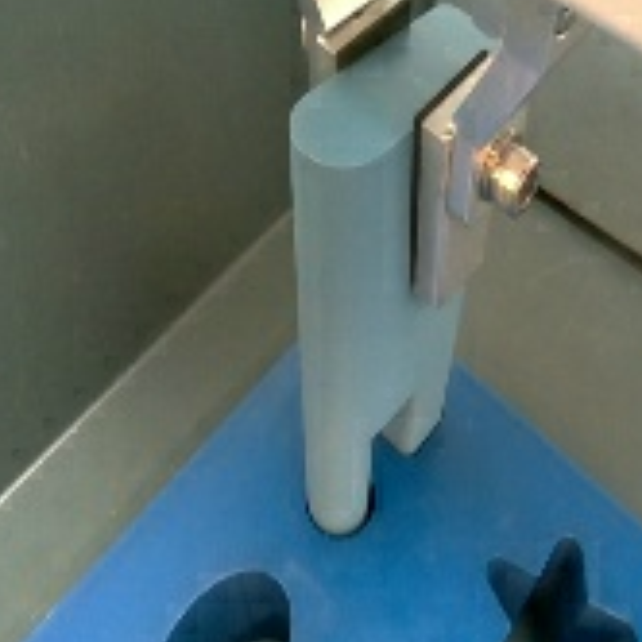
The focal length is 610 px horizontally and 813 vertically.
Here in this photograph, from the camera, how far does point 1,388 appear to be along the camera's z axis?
0.782ft

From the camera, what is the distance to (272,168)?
12.05 inches

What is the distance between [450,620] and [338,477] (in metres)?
0.046

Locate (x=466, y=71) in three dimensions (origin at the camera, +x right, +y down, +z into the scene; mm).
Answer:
(30, -39, 125)

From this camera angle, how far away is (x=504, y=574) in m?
0.184

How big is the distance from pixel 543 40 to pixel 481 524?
0.124 metres

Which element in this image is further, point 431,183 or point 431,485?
point 431,485

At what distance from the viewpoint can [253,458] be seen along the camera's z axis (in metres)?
0.198

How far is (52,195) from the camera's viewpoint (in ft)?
0.764

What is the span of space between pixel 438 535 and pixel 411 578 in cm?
1.4

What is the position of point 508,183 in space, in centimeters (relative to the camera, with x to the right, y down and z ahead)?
(3.4, -1.9, 10.9)

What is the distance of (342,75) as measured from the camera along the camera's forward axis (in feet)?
0.416

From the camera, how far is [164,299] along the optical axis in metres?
0.281

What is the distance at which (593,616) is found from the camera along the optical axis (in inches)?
6.88

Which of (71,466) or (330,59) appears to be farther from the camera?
(71,466)

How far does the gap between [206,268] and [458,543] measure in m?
0.164

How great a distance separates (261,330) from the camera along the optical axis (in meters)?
0.287

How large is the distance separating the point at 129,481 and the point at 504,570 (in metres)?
0.152

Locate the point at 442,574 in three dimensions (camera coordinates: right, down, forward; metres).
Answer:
(0.037, 0.057, 0.178)

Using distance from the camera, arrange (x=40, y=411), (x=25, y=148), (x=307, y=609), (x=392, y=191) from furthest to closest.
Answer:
(x=40, y=411)
(x=25, y=148)
(x=307, y=609)
(x=392, y=191)

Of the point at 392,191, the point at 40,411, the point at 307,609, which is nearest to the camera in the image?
the point at 392,191

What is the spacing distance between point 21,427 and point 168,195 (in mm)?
92
